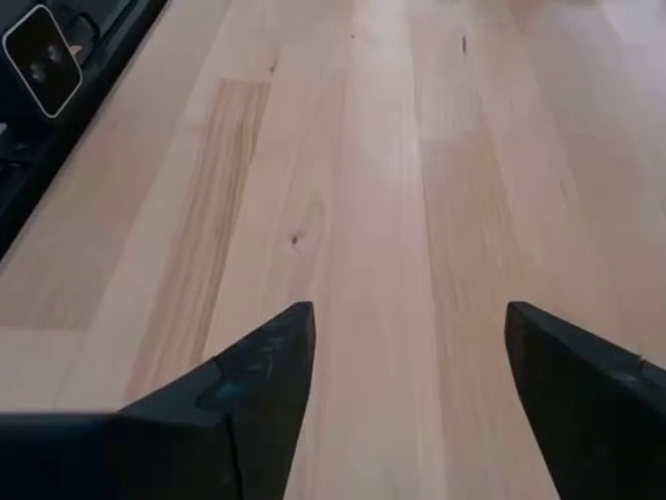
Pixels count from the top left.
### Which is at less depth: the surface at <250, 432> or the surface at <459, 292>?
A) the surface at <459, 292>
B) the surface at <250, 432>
B

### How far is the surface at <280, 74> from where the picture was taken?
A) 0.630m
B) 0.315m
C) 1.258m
B

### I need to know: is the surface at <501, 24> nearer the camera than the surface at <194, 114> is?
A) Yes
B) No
B

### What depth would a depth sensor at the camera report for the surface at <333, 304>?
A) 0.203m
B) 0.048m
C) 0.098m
A

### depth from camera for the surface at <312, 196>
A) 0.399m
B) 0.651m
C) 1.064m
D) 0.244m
D

